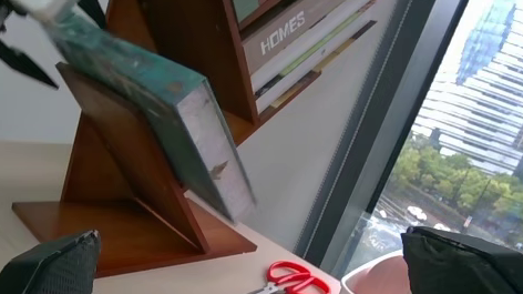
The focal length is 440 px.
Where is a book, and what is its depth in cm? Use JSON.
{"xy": [175, 98], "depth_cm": 33.0}
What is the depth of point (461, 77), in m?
0.963
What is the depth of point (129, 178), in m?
0.616
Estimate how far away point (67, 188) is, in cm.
57.4
